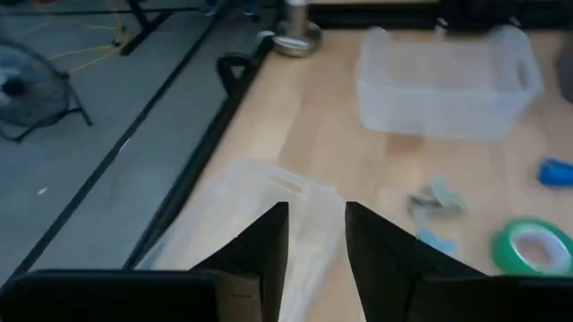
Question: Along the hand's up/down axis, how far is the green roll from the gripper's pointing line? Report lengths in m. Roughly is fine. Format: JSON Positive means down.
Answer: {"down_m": 0.10}

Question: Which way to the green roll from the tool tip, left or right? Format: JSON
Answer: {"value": "right"}

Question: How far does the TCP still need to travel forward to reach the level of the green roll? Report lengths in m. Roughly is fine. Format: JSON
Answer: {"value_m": 0.14}

